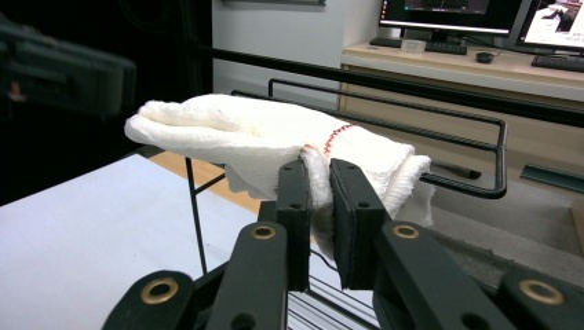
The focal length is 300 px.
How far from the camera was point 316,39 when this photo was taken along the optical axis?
139.7cm

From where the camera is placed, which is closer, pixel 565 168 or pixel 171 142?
pixel 171 142

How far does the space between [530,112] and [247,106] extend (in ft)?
3.105

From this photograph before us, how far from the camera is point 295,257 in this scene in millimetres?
76

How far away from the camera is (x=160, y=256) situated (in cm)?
42.8

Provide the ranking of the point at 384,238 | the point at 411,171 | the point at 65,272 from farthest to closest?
the point at 65,272
the point at 411,171
the point at 384,238

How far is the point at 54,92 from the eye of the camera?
13.9cm

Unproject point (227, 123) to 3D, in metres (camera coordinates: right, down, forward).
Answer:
(-0.030, -0.020, 0.140)

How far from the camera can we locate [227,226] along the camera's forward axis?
1.607ft

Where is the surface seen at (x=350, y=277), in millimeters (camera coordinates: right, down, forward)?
(16, 30, 79)

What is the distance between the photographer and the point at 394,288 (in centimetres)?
6.6

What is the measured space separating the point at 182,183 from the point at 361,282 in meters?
0.562

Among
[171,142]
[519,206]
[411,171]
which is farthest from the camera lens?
[519,206]

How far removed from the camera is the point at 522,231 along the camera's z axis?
1421mm

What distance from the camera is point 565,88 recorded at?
38.25 inches

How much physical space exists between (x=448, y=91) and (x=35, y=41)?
97.4cm

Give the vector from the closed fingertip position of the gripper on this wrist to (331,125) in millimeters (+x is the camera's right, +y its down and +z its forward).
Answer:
(9, -24, 25)

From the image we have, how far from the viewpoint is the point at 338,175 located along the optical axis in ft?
0.302

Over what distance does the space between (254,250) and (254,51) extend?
5.571 feet

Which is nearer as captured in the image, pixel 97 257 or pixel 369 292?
pixel 369 292

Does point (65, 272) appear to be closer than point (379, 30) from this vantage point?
Yes

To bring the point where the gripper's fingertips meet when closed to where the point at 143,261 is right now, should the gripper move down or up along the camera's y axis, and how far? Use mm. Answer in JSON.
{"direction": "down", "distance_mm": 130}

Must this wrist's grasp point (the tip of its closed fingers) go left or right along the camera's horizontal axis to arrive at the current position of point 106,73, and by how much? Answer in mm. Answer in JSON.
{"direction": "left", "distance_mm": 96}

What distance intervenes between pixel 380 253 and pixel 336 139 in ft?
0.209

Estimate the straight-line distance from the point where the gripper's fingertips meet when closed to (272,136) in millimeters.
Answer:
31

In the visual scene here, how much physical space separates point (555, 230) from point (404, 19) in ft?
4.187

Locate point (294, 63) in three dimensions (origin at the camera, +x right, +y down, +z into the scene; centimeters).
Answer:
(1.0, -39.4, 116.7)
